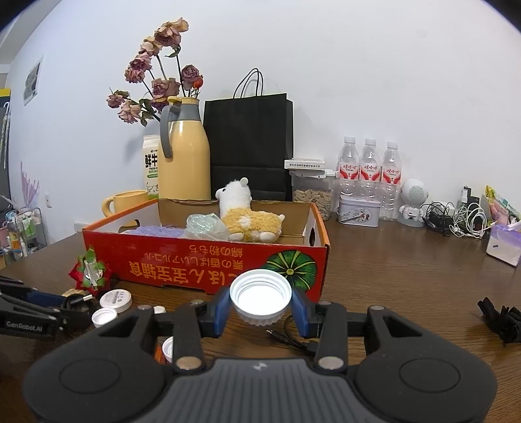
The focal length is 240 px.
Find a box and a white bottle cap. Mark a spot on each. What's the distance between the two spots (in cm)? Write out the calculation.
Box: at (202, 264), depth ≈ 26.1 cm
White bottle cap: at (260, 298), depth ≈ 12.7 cm
Gap across the image ≈ 6.5 cm
Depth gap = 26.1 - 12.7 = 13.4 cm
Distance = sqrt(gap across the image^2 + depth gap^2) = sqrt(6.5^2 + 13.4^2) = 14.9 cm
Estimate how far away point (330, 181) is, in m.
0.571
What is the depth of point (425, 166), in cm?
59.1
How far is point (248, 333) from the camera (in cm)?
21.7
